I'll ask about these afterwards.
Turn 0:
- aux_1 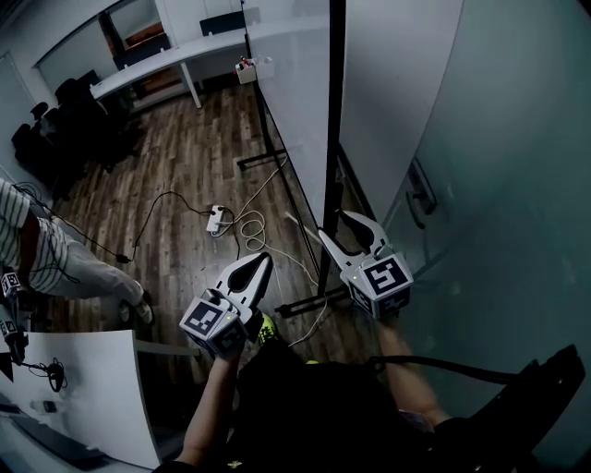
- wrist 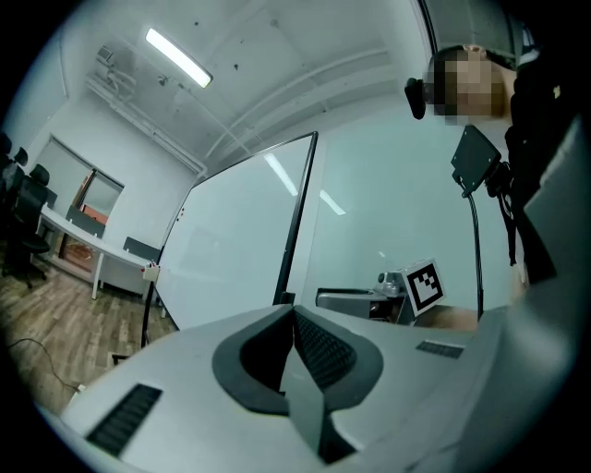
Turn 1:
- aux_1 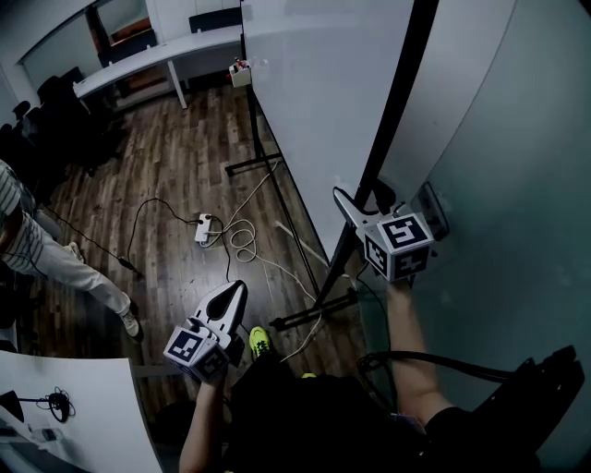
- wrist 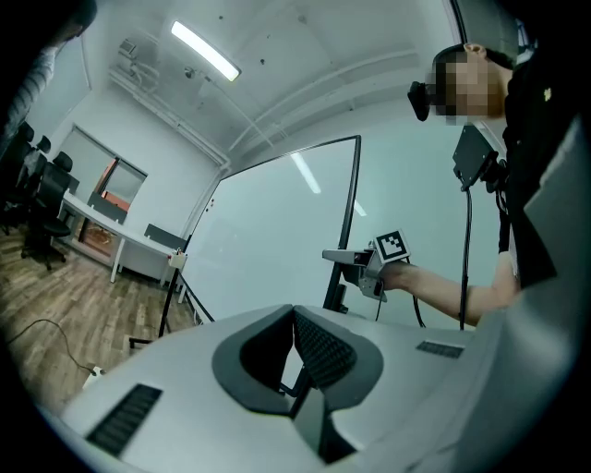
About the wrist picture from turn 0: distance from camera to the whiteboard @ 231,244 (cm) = 43.0
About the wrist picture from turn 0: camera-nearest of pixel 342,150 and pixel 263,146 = pixel 342,150
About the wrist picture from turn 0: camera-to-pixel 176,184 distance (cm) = 221.9
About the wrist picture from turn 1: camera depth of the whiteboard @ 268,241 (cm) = 49.5
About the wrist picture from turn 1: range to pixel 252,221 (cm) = 59.8
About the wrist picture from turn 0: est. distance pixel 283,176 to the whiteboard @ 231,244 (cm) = 27.7
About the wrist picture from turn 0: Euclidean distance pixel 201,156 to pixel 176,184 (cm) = 84.9
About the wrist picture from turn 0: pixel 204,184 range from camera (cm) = 87.9
